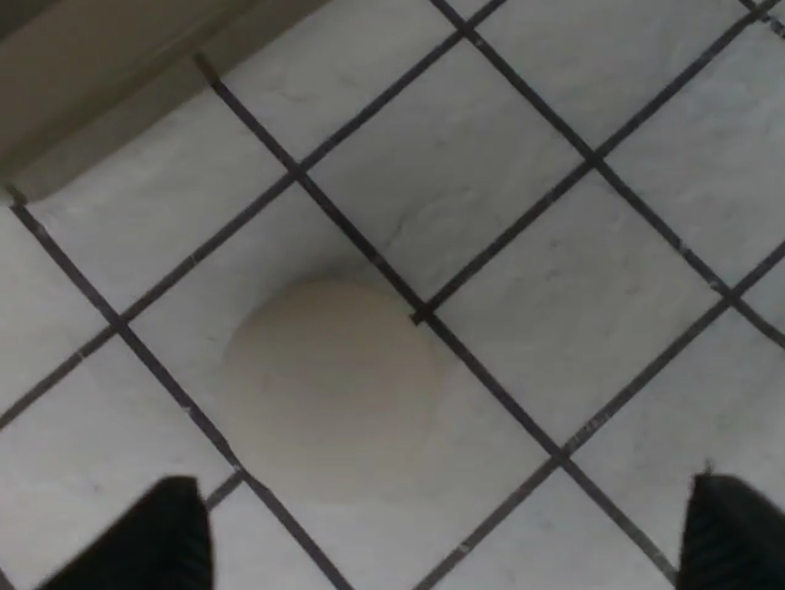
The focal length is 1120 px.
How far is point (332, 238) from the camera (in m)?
0.230
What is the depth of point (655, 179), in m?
0.233
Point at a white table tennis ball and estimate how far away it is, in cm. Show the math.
Pixel: (329, 377)
Opposite edges: (303, 499), (351, 284)
Size in the image = sqrt((351 - 303)^2 + (499 - 284)^2) = 220 px
Real size: about 4.3 cm
Depth = focal length * real size / size in the image = 1120 * 4.3 / 220 = 21.9 cm
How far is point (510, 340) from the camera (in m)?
0.225
